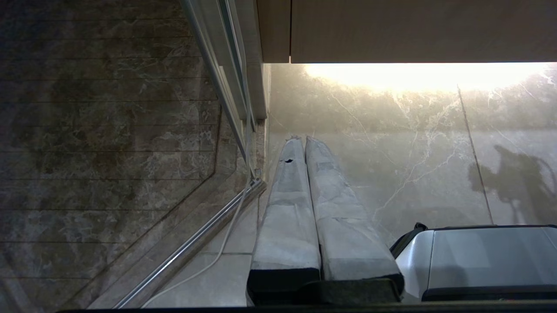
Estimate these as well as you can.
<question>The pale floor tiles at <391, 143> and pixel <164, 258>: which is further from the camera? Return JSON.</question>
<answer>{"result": "pale floor tiles at <391, 143>"}</answer>
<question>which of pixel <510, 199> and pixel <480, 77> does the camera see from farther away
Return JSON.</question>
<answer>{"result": "pixel <480, 77>"}</answer>
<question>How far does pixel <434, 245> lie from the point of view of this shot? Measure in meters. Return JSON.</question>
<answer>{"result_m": 0.426}</answer>
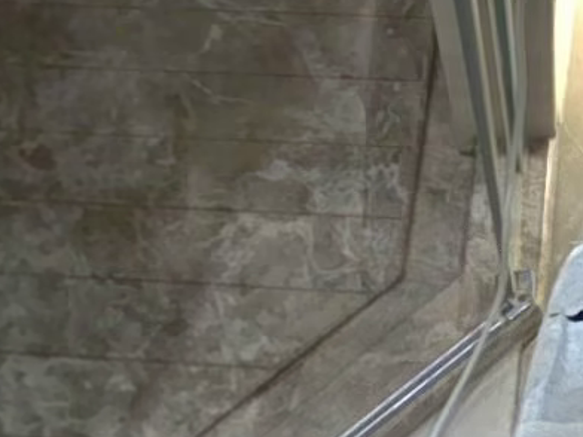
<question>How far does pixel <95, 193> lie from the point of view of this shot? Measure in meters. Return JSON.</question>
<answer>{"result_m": 0.926}</answer>
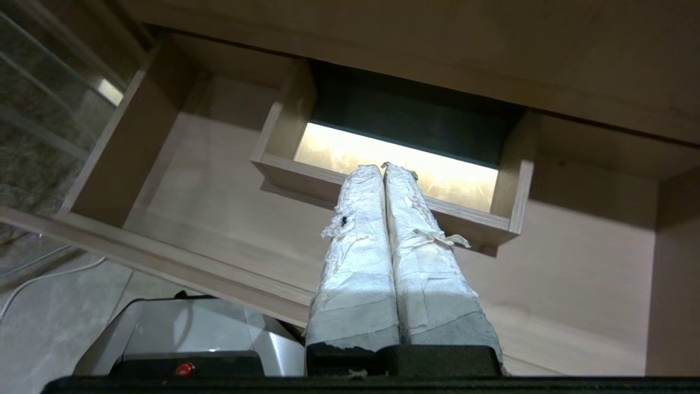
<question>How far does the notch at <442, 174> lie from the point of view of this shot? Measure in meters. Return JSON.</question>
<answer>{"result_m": 0.601}</answer>
